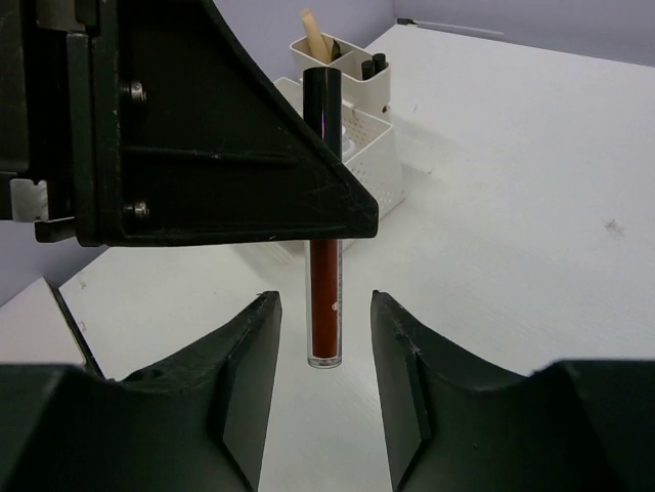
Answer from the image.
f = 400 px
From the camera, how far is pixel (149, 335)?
439 millimetres
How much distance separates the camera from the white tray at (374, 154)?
387 millimetres
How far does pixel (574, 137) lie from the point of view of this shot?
448 millimetres
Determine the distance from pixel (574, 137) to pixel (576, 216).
117 millimetres
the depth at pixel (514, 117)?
495 millimetres
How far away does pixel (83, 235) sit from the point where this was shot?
96 millimetres
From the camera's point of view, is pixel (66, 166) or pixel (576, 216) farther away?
pixel (576, 216)
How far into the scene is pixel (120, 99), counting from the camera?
95 millimetres
